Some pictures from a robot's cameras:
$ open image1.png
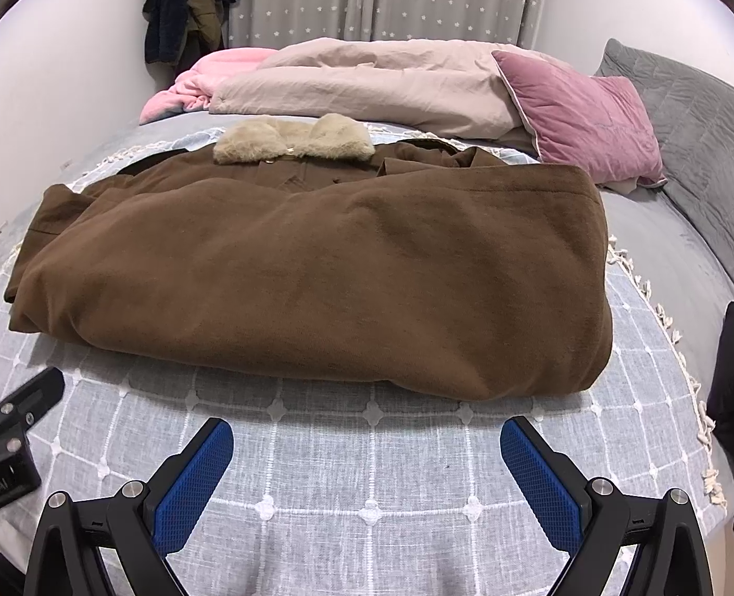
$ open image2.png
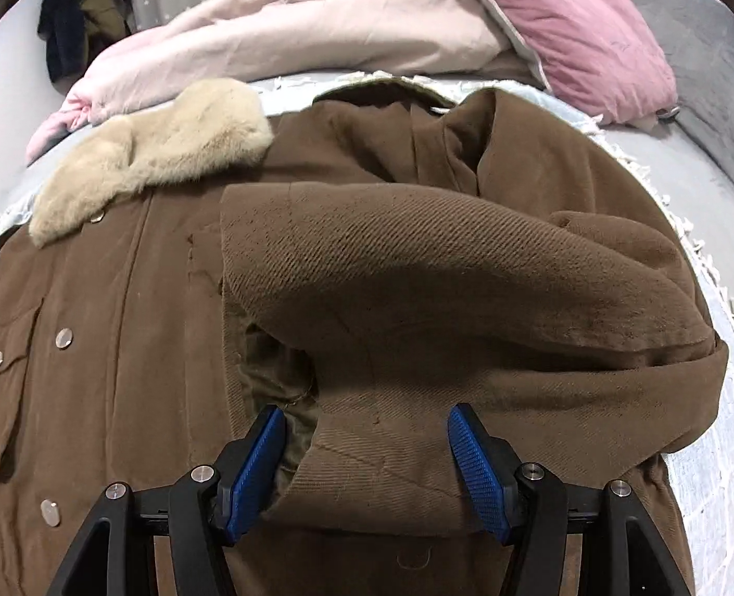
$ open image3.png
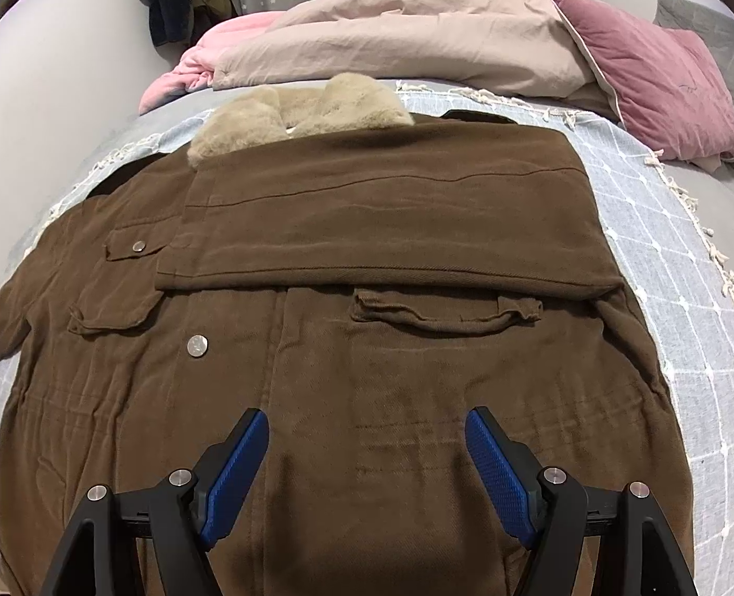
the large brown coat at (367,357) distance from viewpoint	0.174 m.
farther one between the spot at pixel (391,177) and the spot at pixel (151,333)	The spot at pixel (391,177).
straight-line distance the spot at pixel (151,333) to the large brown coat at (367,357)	0.160 m.
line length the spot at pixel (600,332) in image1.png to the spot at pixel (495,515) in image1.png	0.154 m.
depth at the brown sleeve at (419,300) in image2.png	0.094 m.
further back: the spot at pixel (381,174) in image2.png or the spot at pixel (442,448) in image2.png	The spot at pixel (381,174) in image2.png.
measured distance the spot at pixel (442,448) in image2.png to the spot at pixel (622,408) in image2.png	0.085 m.
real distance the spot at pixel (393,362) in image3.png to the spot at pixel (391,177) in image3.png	0.153 m.
